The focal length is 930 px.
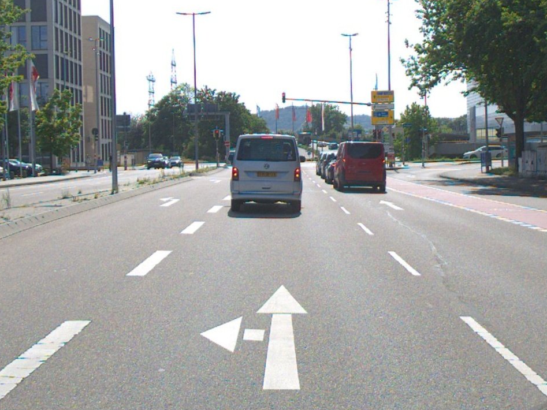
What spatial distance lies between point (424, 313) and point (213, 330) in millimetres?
2151

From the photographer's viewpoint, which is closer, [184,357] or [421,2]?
[184,357]

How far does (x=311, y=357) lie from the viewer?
23.1 feet

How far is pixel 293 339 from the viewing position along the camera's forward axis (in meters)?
7.71

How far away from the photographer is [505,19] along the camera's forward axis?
41501mm

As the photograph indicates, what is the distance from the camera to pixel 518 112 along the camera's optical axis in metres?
56.3

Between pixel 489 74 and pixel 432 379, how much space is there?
45649 mm

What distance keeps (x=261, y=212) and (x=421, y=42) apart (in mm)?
39258

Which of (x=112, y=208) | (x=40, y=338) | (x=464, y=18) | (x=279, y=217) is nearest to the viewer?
(x=40, y=338)

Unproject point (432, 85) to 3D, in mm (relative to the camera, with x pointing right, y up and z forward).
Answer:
(10337, 7402, 60056)

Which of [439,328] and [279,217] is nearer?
[439,328]

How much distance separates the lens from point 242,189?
23.4 metres

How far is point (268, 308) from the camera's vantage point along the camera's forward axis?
367 inches

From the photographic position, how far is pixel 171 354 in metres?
6.99

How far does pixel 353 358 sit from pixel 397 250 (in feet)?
25.9

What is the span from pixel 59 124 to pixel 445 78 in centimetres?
3527

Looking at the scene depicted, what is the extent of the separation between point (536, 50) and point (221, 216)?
23.9 metres

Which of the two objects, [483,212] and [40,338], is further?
[483,212]

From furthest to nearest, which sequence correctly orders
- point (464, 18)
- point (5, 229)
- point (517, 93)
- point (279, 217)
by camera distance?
1. point (517, 93)
2. point (464, 18)
3. point (279, 217)
4. point (5, 229)

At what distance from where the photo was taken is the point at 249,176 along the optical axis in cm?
2343

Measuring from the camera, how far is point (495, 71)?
50.2m

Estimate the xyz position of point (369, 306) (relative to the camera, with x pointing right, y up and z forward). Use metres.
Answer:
(0.95, -0.96, 9.30)

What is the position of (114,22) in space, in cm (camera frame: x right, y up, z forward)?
(-553, 606, 3236)
